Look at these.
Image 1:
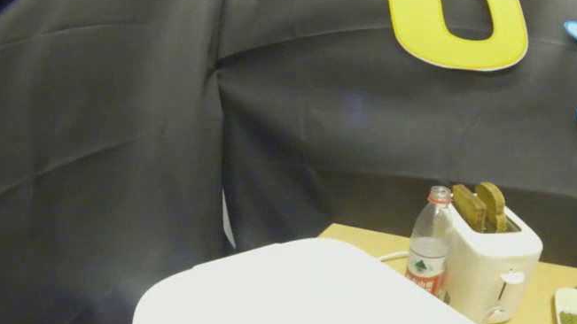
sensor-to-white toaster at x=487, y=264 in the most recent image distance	11.6 inches
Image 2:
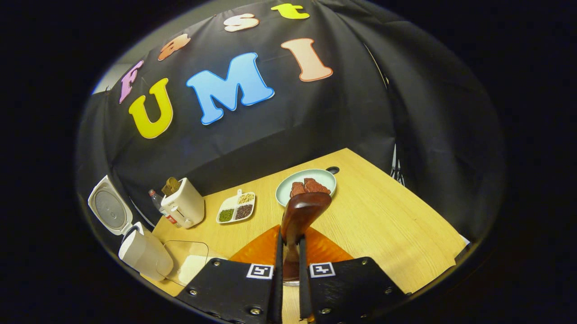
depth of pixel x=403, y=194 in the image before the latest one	24.0 inches
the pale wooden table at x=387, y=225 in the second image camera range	9.5 inches
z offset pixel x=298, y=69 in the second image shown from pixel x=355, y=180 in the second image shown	3.0 inches
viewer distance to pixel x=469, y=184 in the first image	20.4 inches
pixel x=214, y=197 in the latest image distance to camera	25.3 inches
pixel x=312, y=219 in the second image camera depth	3.6 inches
